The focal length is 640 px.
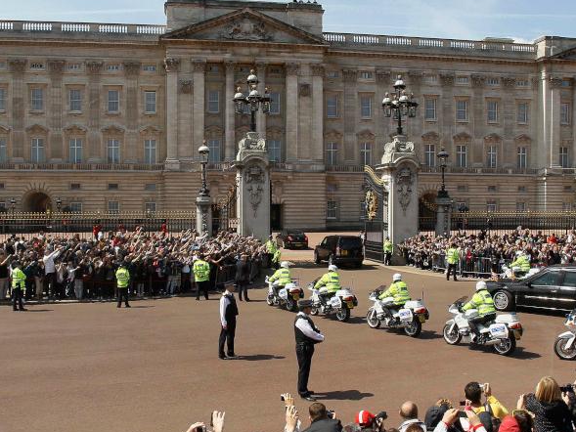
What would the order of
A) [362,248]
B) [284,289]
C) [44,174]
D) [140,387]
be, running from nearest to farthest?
[140,387]
[284,289]
[362,248]
[44,174]

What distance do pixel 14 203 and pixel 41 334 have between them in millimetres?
42960

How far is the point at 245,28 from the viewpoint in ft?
182

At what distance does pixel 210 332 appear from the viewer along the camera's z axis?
1476 cm

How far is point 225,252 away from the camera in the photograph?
23080 mm

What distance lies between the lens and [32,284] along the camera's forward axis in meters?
20.4

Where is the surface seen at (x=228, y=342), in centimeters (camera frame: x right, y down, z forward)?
(-113, 240, 1201)

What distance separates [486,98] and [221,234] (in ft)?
136

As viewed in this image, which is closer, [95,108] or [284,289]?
[284,289]

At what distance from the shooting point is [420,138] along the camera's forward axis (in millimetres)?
60885

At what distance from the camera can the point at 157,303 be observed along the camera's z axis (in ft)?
64.3

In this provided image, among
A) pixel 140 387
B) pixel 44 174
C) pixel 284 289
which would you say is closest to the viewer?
pixel 140 387

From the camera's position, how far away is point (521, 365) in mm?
11933

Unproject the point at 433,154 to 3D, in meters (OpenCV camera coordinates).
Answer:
(13.81, -5.78, 61.16)

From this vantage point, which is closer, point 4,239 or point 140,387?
point 140,387

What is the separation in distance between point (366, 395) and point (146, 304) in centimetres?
1107

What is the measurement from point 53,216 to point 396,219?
1857 centimetres

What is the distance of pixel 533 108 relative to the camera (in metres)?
63.2

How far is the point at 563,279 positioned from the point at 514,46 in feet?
170

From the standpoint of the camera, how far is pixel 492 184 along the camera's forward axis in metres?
62.1

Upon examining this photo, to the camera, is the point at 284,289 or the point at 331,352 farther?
the point at 284,289

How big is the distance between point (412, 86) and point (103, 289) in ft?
150

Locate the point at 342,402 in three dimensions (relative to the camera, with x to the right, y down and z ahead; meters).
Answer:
(0.82, 2.79, 9.52)
